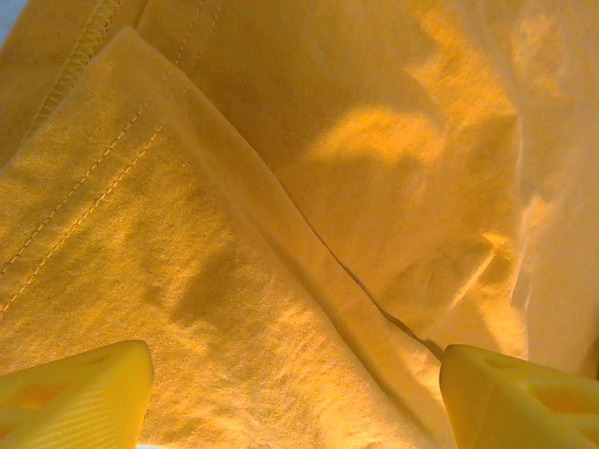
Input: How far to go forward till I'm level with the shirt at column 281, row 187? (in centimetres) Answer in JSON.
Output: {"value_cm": 7.2}
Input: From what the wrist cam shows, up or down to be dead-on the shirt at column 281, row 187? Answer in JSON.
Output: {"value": "up"}
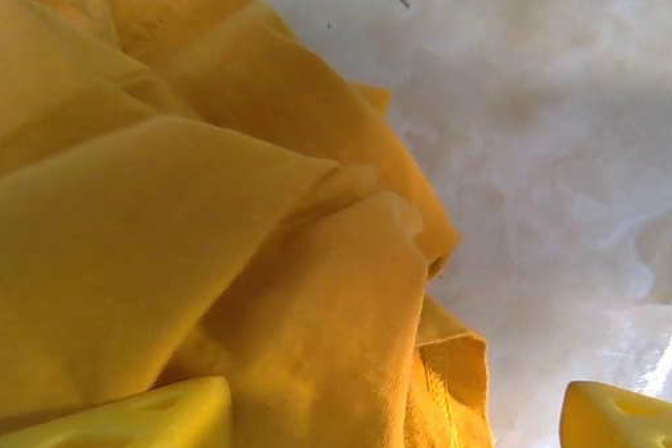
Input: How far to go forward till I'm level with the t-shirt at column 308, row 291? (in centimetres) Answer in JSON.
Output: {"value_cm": 1.3}
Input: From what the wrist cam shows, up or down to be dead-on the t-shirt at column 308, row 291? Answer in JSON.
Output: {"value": "up"}
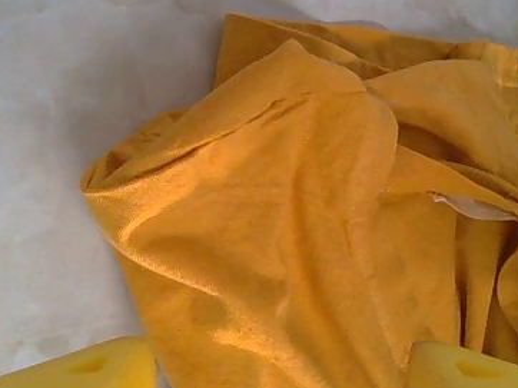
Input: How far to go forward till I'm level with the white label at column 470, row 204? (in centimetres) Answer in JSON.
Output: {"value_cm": 13.6}
